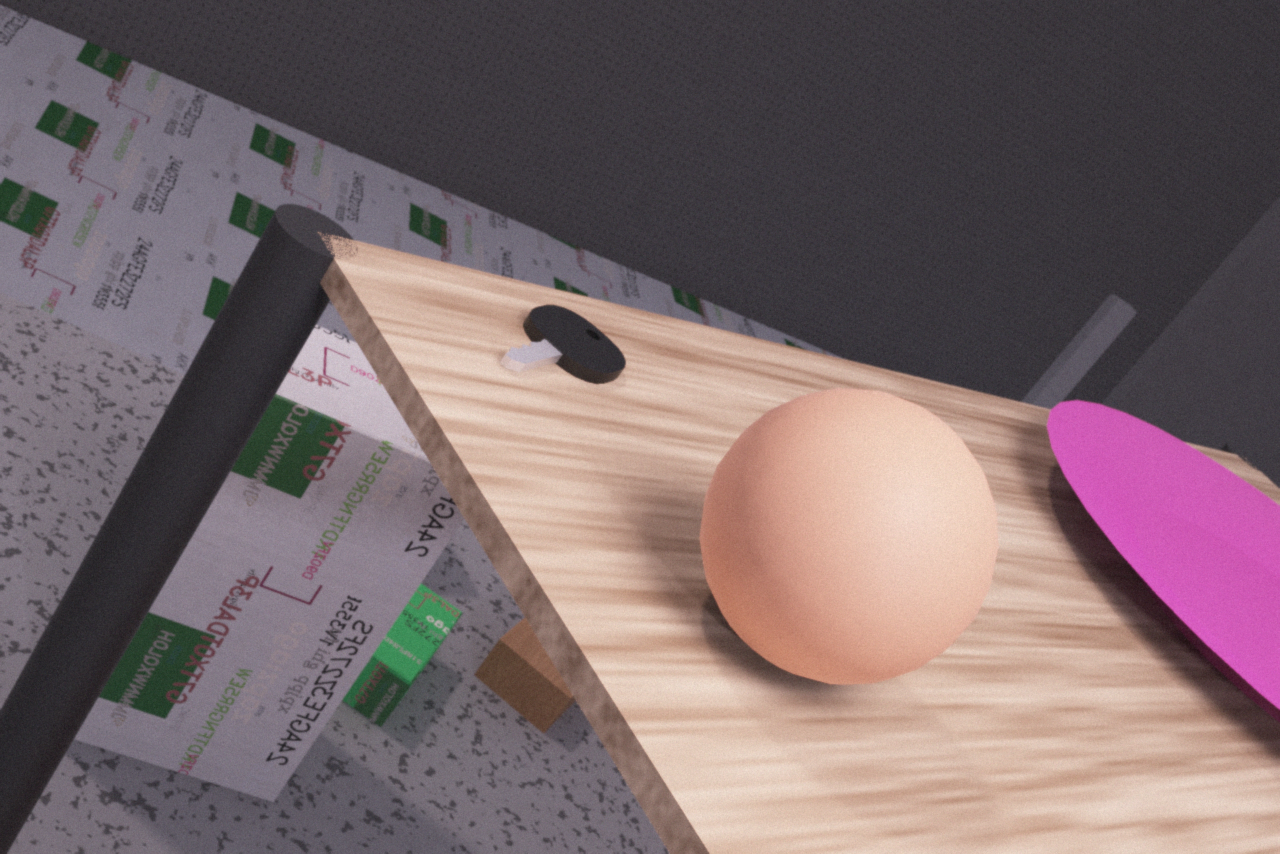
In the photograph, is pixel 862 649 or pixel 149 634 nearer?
pixel 862 649

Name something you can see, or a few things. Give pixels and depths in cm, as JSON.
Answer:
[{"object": "ball", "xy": [849, 536], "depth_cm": 27.8}, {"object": "key", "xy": [566, 346], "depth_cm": 36.7}]

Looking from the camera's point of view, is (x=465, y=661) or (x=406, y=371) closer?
(x=406, y=371)

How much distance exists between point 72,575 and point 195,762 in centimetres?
11.2

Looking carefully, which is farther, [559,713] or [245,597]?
[559,713]

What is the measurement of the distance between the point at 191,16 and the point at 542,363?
318.7 cm

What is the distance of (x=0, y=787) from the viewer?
16.16 inches

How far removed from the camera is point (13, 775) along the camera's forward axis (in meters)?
0.409

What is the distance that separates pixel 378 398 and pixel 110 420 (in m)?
0.264

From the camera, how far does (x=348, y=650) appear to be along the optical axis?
0.602 m

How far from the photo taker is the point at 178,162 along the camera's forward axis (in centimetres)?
306.1

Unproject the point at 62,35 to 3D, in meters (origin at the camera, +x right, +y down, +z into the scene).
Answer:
(-1.171, -0.794, 3.218)

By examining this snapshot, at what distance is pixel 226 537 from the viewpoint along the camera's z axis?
566 millimetres

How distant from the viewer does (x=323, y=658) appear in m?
0.603

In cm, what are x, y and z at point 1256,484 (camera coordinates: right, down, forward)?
(25.8, 2.4, 66.5)

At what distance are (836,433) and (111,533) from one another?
0.187 m

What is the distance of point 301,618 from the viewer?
59.1 centimetres

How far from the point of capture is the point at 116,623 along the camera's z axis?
387 millimetres
